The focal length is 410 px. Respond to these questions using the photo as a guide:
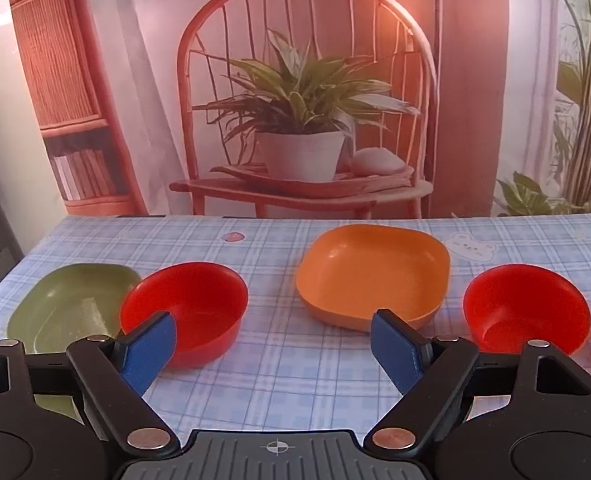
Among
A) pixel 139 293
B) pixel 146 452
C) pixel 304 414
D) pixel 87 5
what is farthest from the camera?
pixel 87 5

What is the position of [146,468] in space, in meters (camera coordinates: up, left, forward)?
(-0.033, 0.020, 0.050)

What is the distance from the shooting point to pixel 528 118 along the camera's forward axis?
0.57 metres

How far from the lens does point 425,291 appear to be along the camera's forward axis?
394mm

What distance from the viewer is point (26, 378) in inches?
2.58

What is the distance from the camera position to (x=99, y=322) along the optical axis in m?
0.41

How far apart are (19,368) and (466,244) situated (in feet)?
1.57

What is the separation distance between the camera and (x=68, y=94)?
650 mm

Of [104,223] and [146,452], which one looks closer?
[146,452]

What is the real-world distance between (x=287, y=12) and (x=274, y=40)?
49mm

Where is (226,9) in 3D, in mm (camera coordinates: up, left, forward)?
(338, 99, 541)

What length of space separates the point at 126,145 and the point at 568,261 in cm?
72.4

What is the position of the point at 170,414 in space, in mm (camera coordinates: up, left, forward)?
(-146, 101, 315)

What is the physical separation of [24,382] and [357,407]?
28.5 centimetres

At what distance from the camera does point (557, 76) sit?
52.2 cm

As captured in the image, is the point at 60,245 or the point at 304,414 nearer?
the point at 304,414

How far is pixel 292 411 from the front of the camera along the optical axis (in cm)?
31.3

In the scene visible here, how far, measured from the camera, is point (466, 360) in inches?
3.21

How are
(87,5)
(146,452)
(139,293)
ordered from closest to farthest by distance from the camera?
1. (146,452)
2. (139,293)
3. (87,5)

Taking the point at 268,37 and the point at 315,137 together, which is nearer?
the point at 268,37

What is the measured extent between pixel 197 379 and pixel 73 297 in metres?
0.20

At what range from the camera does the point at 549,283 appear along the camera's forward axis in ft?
1.08

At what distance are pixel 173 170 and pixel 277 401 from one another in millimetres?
532
